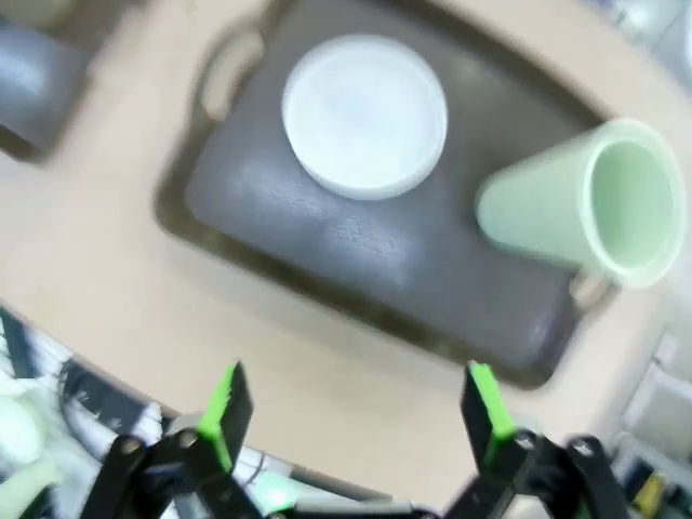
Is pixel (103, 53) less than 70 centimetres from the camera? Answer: Yes.
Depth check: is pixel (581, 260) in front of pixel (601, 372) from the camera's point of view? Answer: Yes.
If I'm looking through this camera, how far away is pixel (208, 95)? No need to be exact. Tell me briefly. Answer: Maybe 30 centimetres.
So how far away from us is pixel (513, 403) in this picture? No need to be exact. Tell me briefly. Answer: Approximately 36 centimetres.
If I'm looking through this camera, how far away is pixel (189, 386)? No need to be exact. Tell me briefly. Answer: Estimated at 33 centimetres.
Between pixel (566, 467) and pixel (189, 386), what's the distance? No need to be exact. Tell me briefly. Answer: Somewhere around 32 centimetres.
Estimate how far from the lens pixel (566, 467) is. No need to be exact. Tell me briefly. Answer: Around 8 centimetres.
